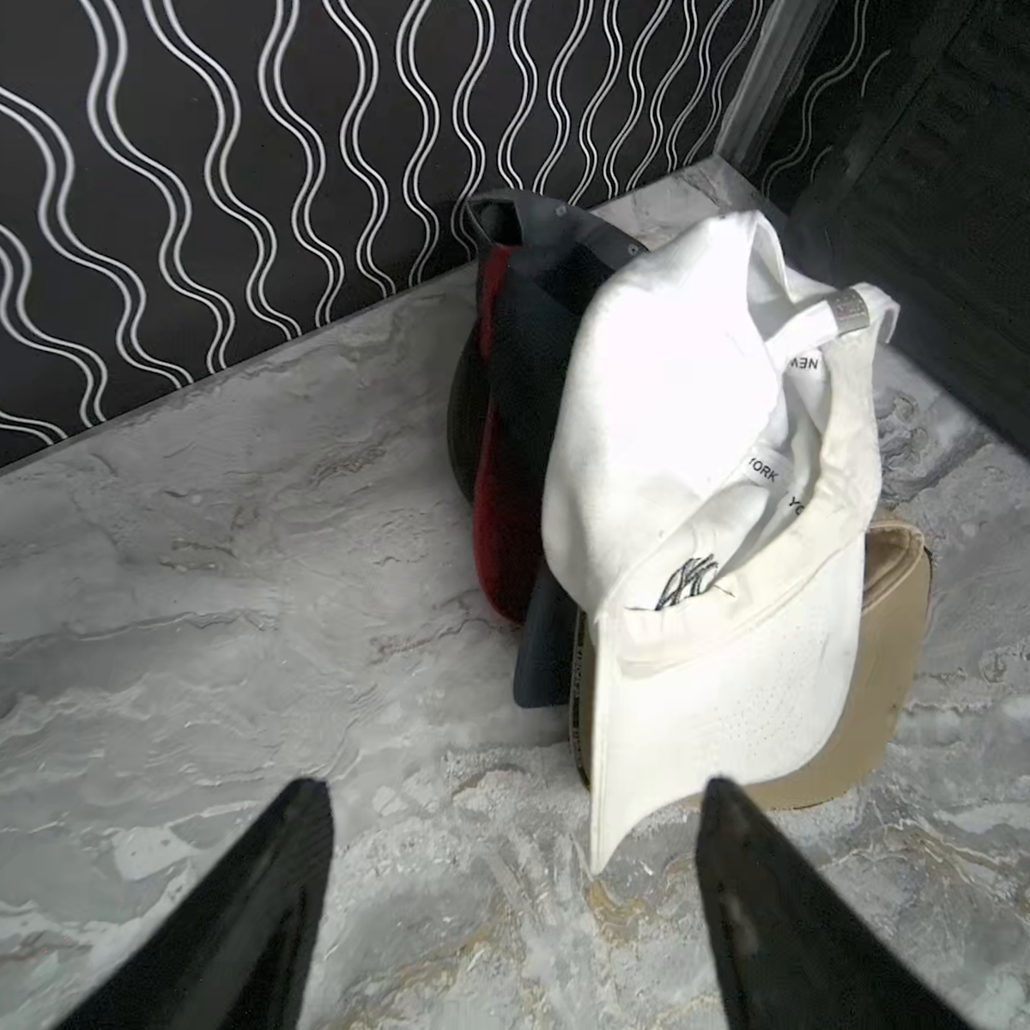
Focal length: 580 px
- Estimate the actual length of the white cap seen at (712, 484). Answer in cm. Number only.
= 25.4
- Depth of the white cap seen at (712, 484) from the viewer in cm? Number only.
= 20.0
